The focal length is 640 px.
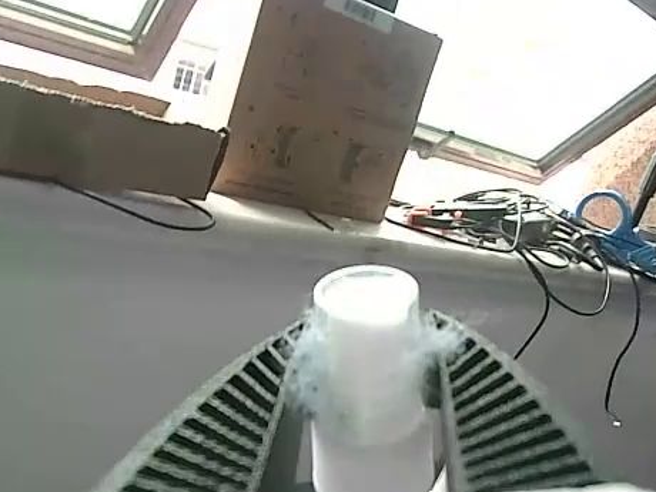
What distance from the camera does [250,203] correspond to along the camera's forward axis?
22.63 inches

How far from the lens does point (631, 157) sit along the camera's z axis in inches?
56.48

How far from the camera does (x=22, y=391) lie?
464mm

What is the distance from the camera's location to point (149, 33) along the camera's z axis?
0.94m

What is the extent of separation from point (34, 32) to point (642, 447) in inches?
43.25

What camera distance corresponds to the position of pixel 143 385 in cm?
51.3

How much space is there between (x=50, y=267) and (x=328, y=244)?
0.23m

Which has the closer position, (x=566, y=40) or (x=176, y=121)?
(x=176, y=121)

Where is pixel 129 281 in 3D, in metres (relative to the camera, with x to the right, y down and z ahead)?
(-0.146, 0.026, 0.486)

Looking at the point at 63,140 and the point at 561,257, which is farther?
the point at 561,257

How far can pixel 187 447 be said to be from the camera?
100mm

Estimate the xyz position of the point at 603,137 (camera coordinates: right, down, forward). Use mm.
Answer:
(624, -245, 1425)

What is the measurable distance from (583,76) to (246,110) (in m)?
1.03

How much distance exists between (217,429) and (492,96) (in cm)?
124.3

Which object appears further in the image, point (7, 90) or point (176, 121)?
point (176, 121)

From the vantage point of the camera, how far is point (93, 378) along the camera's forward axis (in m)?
0.49

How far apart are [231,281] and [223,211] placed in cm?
5.8

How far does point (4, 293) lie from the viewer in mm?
442

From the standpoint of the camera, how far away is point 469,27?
117.1 cm

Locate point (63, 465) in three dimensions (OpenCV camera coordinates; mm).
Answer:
(-196, 163, 495)

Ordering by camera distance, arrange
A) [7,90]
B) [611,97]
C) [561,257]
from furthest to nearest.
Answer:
1. [611,97]
2. [561,257]
3. [7,90]

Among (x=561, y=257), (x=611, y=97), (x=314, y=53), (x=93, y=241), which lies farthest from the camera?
(x=611, y=97)

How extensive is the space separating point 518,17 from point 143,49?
702 mm
